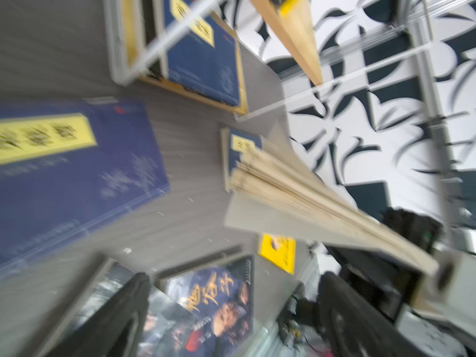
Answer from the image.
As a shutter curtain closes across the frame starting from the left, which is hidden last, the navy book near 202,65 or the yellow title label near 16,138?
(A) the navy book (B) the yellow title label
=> (A) the navy book
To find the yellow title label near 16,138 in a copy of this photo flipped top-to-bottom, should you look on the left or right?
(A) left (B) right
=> (A) left
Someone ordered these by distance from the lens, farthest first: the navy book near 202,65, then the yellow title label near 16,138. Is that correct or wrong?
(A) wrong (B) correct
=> (B) correct
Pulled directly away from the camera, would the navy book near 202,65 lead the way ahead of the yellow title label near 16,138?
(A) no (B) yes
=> (B) yes
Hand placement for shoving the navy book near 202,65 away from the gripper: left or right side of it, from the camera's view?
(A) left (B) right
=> (B) right
